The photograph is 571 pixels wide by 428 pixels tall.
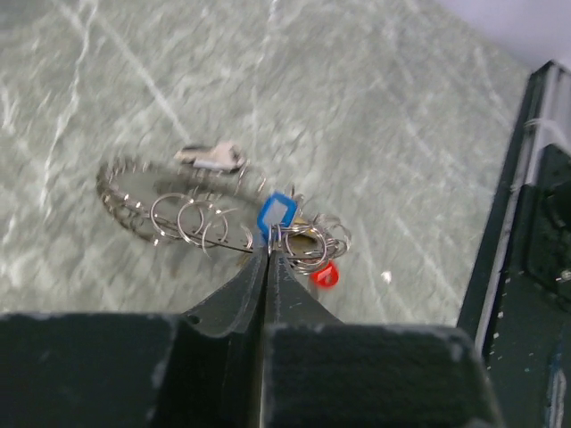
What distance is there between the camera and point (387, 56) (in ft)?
1.347

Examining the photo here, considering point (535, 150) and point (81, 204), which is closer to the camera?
point (81, 204)

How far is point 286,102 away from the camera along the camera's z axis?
0.333 metres

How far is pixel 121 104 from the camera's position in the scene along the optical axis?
0.913ft

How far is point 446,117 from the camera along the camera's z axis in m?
0.399

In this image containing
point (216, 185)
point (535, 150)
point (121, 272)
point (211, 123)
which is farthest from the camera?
point (535, 150)

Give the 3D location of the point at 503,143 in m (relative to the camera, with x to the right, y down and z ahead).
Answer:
(0.263, -0.088, 0.414)

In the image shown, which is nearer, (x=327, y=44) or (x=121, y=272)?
(x=121, y=272)

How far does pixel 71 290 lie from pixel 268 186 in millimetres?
158

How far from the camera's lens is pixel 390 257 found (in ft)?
0.982

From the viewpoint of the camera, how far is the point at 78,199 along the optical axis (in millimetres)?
240

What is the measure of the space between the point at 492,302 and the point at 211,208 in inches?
10.48

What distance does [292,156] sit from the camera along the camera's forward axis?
310 millimetres

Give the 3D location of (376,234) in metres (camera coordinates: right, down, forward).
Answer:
(0.081, 0.016, 0.304)

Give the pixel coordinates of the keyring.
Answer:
(125,207)

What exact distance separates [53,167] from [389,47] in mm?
379

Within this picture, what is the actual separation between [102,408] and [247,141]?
0.935 ft

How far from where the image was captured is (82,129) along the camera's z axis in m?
0.260
